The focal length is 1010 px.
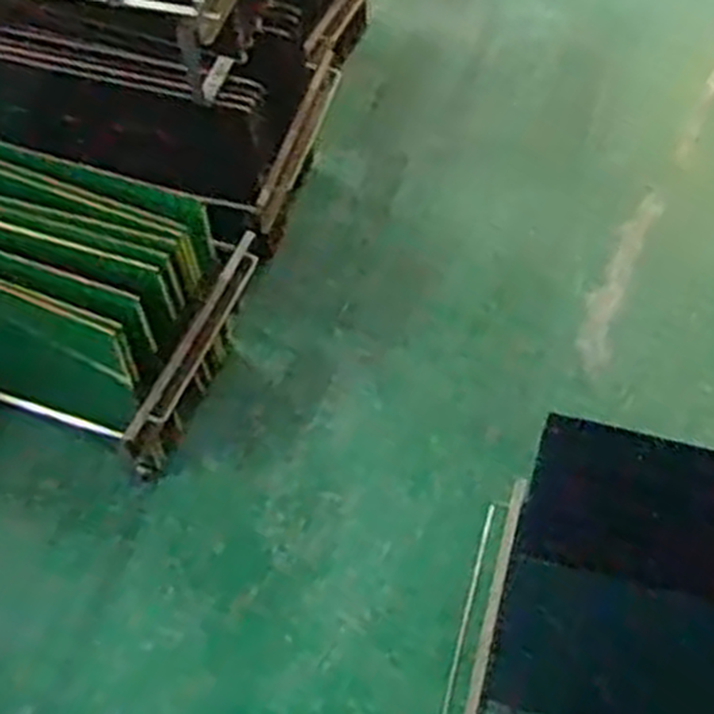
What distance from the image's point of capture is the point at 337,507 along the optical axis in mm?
1694

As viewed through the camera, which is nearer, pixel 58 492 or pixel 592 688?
pixel 592 688

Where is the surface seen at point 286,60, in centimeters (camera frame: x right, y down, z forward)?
(-12.4, -52.5, 176.2)

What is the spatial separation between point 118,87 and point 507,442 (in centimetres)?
95.2

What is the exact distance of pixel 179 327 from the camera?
158.3 cm

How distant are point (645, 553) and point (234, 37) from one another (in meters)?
1.058

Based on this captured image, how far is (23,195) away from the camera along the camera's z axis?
5.676ft

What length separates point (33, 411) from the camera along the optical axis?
5.688 feet

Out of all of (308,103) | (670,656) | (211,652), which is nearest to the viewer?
(670,656)

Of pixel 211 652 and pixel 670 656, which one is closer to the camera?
pixel 670 656

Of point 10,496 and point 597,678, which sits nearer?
point 597,678

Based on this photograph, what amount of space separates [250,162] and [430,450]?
0.599 m

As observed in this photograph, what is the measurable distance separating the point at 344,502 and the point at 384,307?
44.0 centimetres

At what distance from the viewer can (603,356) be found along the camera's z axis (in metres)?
1.930

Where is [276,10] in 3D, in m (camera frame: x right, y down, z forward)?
(-0.143, -0.619, 1.772)

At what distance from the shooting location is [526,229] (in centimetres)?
211.0

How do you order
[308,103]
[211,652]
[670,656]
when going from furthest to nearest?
1. [308,103]
2. [211,652]
3. [670,656]

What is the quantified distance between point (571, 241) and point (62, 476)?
109.3 centimetres

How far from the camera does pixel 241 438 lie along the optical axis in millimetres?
1765

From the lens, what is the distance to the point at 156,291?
4.955 feet

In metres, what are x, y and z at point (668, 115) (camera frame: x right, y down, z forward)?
(0.776, -0.600, 2.407)

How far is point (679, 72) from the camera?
2482 mm

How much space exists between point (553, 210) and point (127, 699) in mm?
1247
